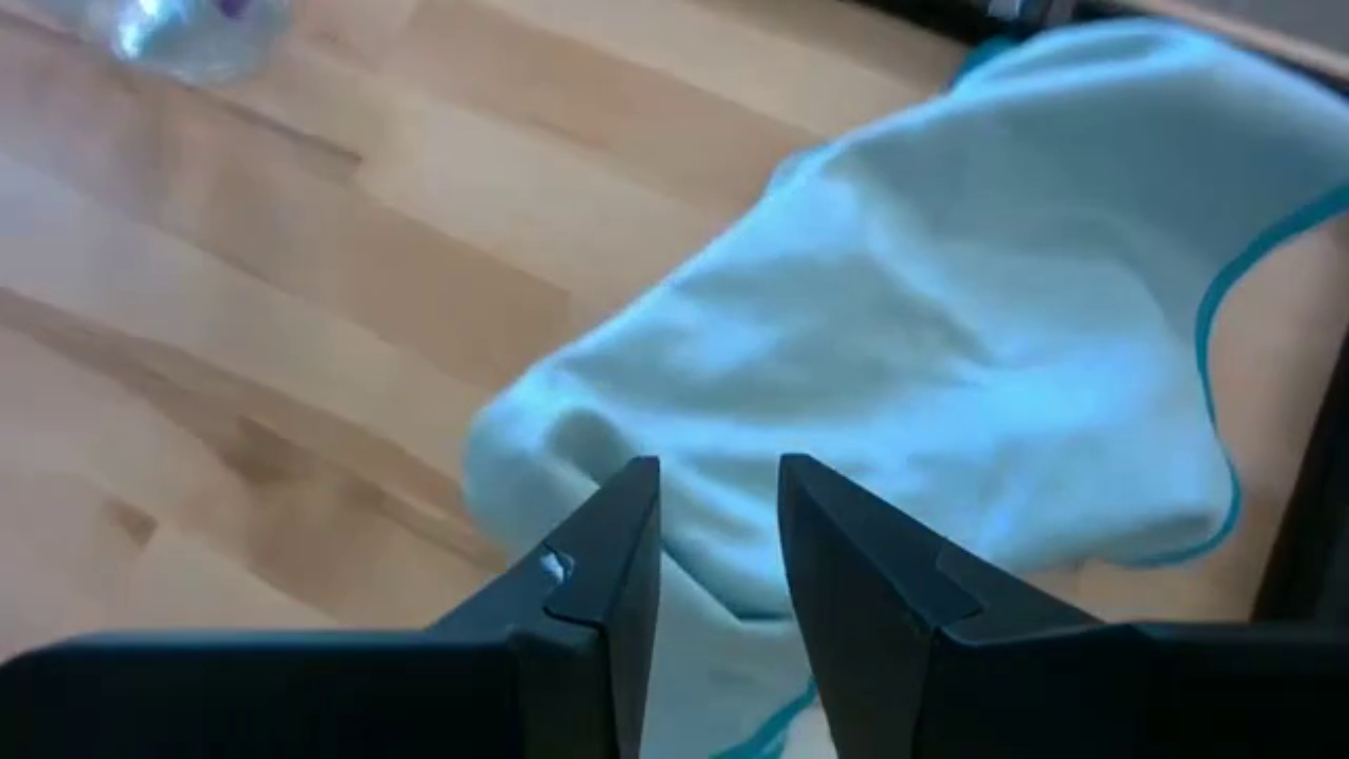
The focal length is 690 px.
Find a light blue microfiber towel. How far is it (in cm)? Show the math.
Location: (928, 317)
Edge pixels: (817, 149), (1056, 564)
Apparent size = √((1056 − 817)² + (564 − 149)²) = 479 px
Real size ≈ 13.6 cm
Depth = focal length × real size ÷ apparent size = 690 × 13.6 ÷ 479 = 19.6 cm
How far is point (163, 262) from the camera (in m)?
0.251
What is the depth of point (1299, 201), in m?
0.189
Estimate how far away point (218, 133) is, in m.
0.259
